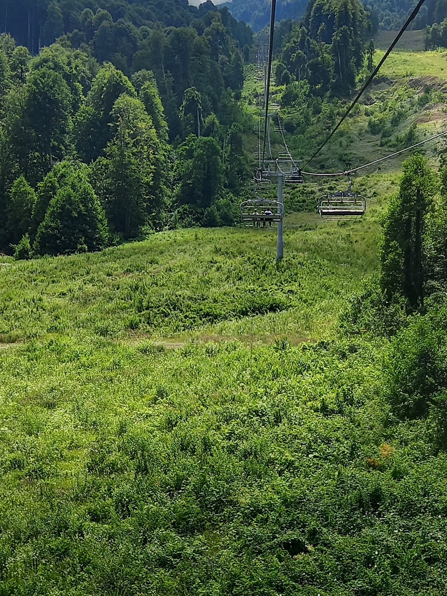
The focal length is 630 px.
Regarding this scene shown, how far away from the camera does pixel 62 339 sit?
126 feet

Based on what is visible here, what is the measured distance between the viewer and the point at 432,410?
21.2 metres

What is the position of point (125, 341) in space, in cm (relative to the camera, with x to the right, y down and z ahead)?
(-581, 281, 3840)

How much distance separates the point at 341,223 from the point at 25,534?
65.8 m

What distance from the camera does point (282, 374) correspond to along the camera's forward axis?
29180 mm

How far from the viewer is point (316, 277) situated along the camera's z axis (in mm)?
51494

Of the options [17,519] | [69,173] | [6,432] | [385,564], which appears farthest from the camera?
[69,173]

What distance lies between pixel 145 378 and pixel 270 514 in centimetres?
1493

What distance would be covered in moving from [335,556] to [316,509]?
2.23 m

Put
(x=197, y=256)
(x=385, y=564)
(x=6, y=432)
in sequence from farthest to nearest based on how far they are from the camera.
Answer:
(x=197, y=256), (x=6, y=432), (x=385, y=564)

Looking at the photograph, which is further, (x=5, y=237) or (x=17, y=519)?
(x=5, y=237)

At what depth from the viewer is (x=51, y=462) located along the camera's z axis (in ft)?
69.4

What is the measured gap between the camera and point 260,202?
46.8m

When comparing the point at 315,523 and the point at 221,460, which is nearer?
the point at 315,523

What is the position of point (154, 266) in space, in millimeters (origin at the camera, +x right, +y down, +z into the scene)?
(-5937, -2463, 56828)

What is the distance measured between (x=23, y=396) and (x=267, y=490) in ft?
49.0

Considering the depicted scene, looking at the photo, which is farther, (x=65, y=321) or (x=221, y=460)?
(x=65, y=321)

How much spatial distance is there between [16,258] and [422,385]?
60.4 metres

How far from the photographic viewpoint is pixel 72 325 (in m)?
42.1

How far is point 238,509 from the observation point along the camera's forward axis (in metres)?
16.9

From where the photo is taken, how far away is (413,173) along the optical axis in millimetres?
38573

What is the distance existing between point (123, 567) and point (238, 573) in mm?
2802

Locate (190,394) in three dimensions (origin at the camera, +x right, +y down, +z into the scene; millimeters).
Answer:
(-1391, 4306, 27362)
